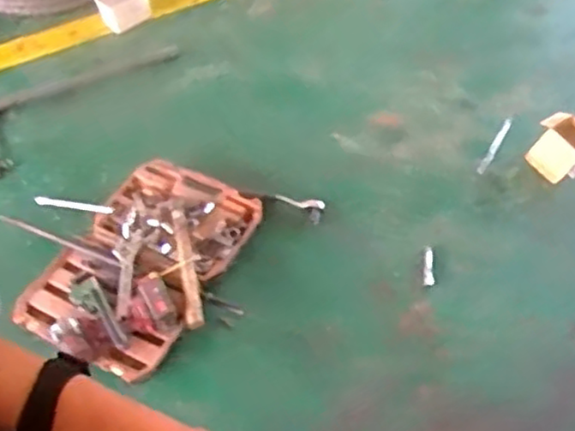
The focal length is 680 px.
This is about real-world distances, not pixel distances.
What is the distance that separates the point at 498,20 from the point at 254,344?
51.95 inches

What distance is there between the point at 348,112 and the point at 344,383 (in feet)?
2.70

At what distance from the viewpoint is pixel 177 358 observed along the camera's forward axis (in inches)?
62.22

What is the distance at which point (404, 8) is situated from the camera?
2.23 metres

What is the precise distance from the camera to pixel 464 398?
4.871 feet

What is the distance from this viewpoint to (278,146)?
192.9 cm

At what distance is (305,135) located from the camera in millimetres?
1946

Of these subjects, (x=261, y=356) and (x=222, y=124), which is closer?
(x=261, y=356)

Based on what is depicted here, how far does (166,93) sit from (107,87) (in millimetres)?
170

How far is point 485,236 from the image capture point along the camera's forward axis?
1728 millimetres

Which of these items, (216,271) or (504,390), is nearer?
(504,390)

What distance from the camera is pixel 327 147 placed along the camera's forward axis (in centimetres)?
191.4

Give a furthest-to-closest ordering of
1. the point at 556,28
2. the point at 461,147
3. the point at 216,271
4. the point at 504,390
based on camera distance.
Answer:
1. the point at 556,28
2. the point at 461,147
3. the point at 216,271
4. the point at 504,390

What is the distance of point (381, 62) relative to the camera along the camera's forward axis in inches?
82.15

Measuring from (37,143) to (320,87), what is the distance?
804 millimetres

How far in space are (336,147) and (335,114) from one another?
12.1cm

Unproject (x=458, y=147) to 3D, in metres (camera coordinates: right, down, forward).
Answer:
(0.483, -0.191, 1.882)

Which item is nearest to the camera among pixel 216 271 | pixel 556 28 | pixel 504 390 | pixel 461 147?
pixel 504 390

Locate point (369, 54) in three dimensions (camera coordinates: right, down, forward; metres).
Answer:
(0.257, -0.498, 2.111)

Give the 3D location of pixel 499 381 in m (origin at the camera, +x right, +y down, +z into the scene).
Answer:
(0.485, 0.381, 1.499)

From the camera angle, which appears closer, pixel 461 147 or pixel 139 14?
pixel 461 147

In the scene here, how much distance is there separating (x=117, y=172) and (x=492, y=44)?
1.19 metres

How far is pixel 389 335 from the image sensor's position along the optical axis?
1.59 m
